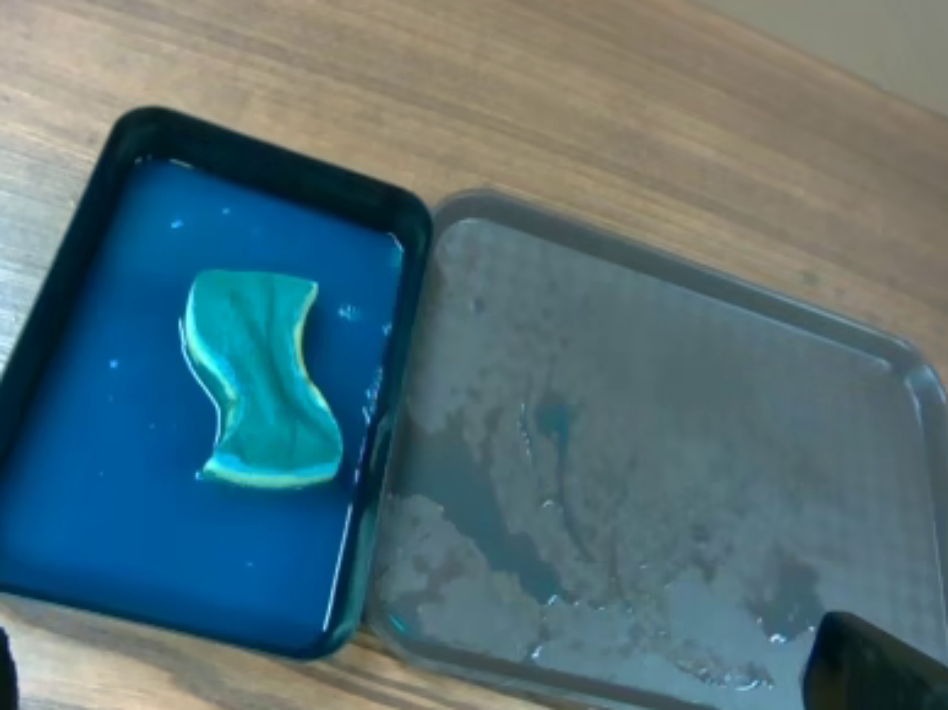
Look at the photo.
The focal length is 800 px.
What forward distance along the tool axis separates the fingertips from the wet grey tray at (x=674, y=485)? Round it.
34 centimeters
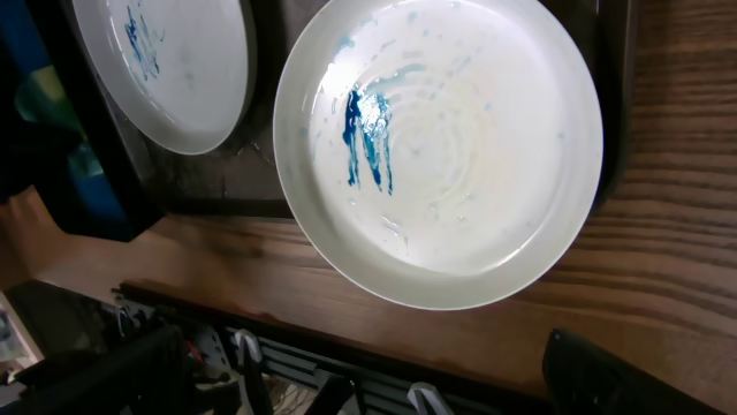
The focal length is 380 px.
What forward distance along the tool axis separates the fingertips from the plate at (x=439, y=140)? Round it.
14 centimeters
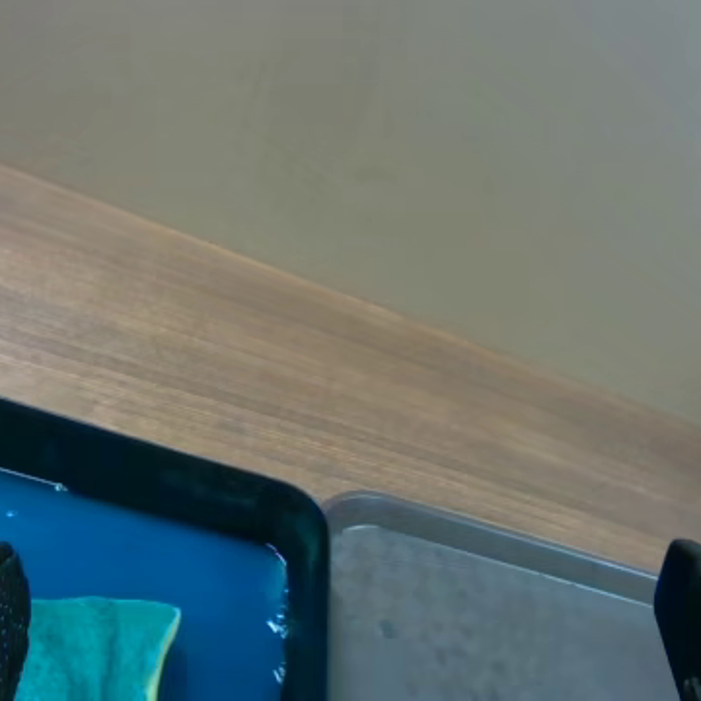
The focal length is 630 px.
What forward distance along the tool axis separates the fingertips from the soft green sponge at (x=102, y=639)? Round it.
8 centimeters
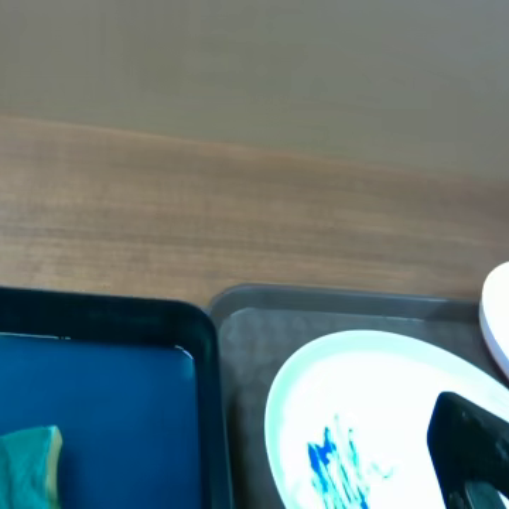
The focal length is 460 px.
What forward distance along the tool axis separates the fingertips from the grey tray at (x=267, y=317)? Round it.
23 centimeters
